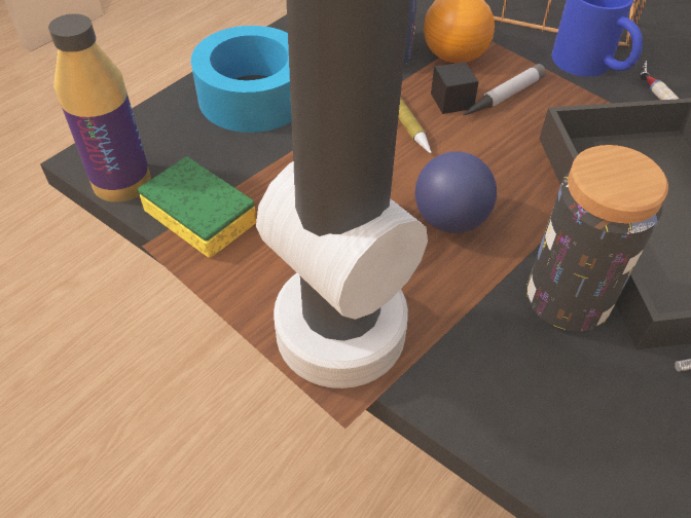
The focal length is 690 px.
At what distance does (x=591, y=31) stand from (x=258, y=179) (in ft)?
1.253

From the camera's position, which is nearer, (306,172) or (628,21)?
(306,172)

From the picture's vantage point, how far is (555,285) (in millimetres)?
506

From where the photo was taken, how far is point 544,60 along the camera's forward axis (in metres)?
0.775

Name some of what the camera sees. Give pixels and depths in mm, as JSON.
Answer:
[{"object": "bottle", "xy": [98, 111], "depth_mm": 551}, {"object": "marker", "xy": [508, 88], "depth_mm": 716}, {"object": "ball", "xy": [456, 192], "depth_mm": 554}]

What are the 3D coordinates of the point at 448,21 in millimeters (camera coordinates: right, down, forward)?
(107, -247, 716)

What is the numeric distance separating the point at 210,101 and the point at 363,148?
359 millimetres

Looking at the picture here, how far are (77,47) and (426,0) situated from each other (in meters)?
0.474

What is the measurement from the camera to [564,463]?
471mm

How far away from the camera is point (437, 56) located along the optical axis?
29.65 inches

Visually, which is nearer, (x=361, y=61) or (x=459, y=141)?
(x=361, y=61)

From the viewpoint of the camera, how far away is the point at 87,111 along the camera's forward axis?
0.549 meters

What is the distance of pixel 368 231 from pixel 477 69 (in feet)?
1.413

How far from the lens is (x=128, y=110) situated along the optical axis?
0.575 m

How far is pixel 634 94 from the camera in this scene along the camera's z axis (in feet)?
2.418

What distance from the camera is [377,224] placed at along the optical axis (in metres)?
0.403

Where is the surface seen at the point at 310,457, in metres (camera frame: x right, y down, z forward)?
(-0.063, 0.355, 1.245)
